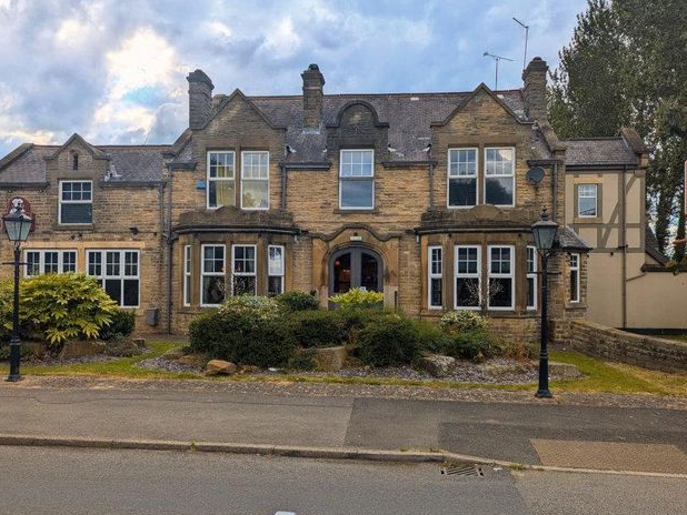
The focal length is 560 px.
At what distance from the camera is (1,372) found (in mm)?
12492

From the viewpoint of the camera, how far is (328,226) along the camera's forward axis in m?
20.3

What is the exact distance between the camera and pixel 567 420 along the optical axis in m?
9.01

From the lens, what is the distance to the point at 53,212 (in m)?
21.7

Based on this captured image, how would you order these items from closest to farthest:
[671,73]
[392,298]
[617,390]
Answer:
[617,390] → [392,298] → [671,73]

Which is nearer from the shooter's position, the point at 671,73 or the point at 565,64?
the point at 671,73

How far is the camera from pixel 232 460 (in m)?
7.04

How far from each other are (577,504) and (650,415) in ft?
15.2

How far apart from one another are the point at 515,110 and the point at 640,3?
8911mm

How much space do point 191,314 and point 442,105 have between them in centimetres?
1262

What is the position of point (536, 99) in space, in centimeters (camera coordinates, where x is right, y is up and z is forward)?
(725, 595, 2138)

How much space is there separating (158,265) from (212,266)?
2.78 metres

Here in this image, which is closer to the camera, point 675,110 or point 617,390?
point 617,390

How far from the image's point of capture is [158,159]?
22876 mm

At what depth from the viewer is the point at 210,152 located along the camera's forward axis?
823 inches

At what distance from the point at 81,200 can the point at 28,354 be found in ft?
30.8

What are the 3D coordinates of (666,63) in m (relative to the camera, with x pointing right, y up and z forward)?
(13.79, 8.28, 24.32)

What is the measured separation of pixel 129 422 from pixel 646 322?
23.1 metres

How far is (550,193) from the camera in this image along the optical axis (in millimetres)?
19517

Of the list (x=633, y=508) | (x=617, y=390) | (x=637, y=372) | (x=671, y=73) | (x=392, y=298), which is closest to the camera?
(x=633, y=508)

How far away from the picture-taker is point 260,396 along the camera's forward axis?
10250 millimetres

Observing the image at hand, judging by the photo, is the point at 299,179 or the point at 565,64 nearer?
the point at 299,179

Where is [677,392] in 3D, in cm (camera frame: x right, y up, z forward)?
(670, -271, 1125)
